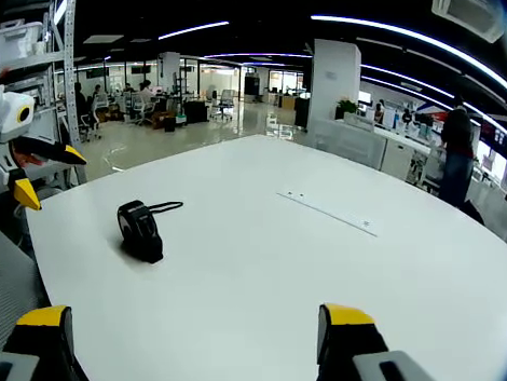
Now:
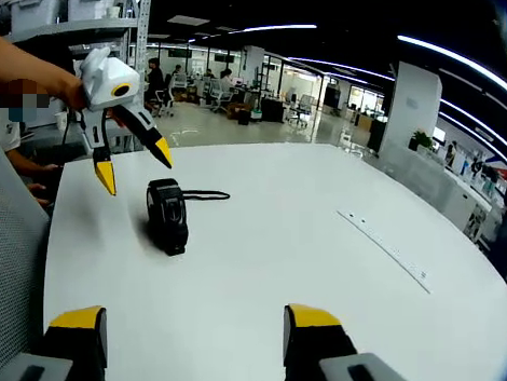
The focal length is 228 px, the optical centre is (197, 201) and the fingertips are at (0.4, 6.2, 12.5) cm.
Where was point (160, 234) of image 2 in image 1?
[138, 249]
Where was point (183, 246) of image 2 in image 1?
[161, 253]
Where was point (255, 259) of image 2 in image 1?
[221, 249]
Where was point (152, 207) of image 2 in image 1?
[126, 228]
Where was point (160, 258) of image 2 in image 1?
[144, 269]
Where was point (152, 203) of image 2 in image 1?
[126, 224]
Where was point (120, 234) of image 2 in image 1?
[101, 257]
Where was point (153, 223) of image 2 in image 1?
[129, 241]
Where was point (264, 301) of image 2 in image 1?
[246, 291]
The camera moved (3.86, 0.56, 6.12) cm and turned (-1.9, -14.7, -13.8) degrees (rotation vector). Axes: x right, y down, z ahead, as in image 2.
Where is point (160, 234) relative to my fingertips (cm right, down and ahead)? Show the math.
Match in image 1: (138, 249)
Lens distortion: small
With the camera's turn undone = (138, 249) rotated by (1.9, 14.7, 13.8) degrees = (189, 232)
Shift in x = 189 − 160 = 29 px
Pixels from centre = 189 − 197 = -8 px
Depth = (focal length × move right − pixels from centre × move ahead) ÷ shift = (228 × 3.86 − (-8) × 6.12) ÷ 29 = (880.08 − (-48.96)) ÷ 29 = 929.04 ÷ 29 = 32.0 cm
Right of the camera ≈ -5.4 cm
Down from the camera ≈ 4.8 cm
Offset = (right, down, depth) − fingertips = (-5.4, 4.8, 32.0) − (0.4, 6.2, 12.5) = (-5.8, -1.4, 19.5) cm
Would closing now pinch that exact spot? no
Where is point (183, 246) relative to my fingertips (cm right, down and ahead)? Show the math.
Match in image 1: (161, 253)
Lens distortion: too large to triangulate
Depth ≈ 32.4 cm
Right of the camera = (x − centre x) × depth ÷ focal length = (183 − 197) × 32.4 ÷ 228 = -2.0 cm
Down from the camera = (y − centre y) × depth ÷ focal length = (246 − 201) × 32.4 ÷ 228 = 6.4 cm
Offset = (right, down, depth) − fingertips = (-2.0, 6.4, 32.4) − (0.4, 6.2, 12.5) = (-2.4, 0.2, 19.9) cm
Would closing now pinch that exact spot? no
